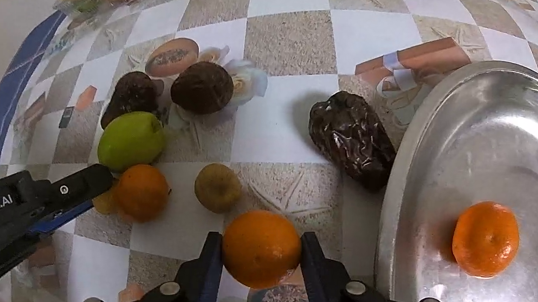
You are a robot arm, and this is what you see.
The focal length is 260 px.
Input: Before I do anything, I need to know how wide the brownish round fruit near (218, 186) is.
Output: 0.025 m
Input: In this picture, how far from the camera is the orange near (261, 244)?
Output: 0.105 m
